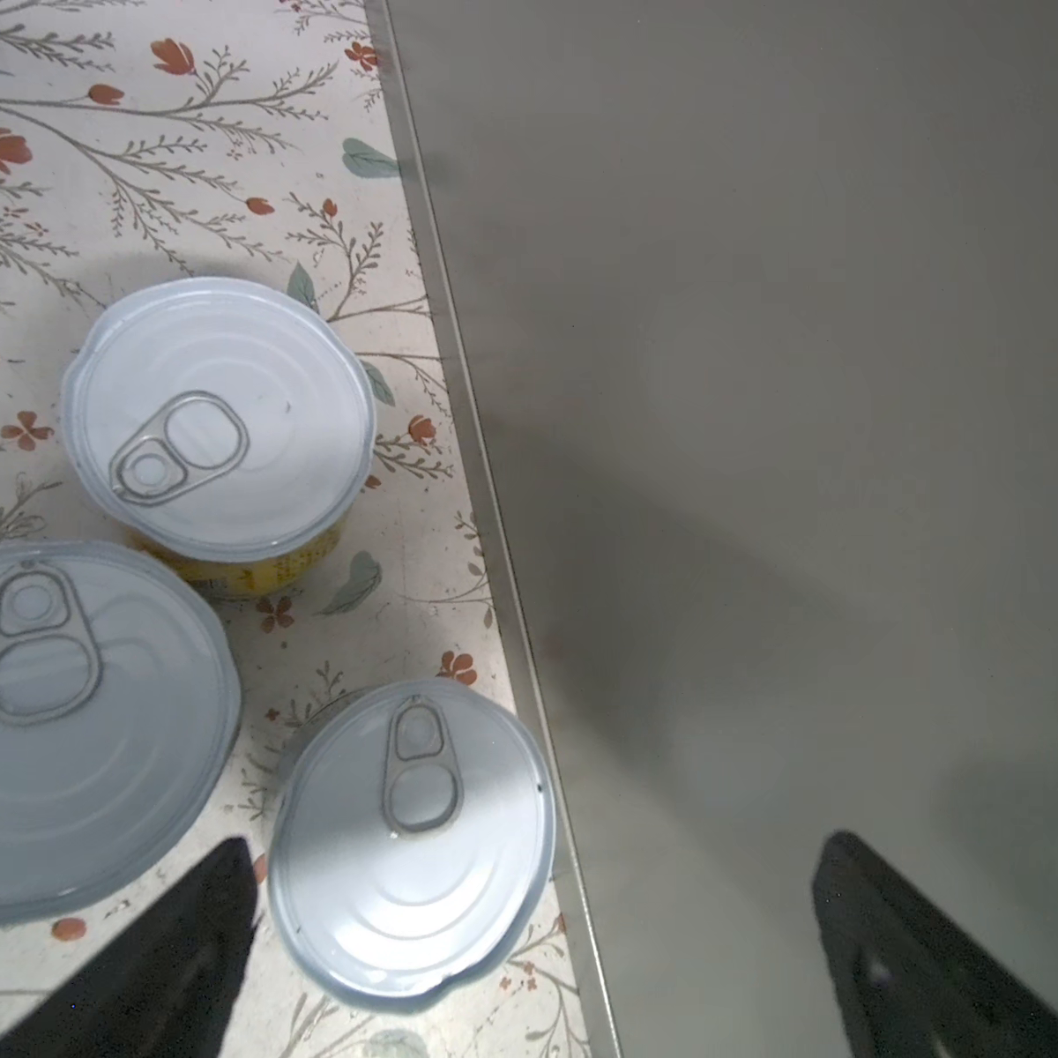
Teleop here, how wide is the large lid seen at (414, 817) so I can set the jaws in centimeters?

7.3 centimeters

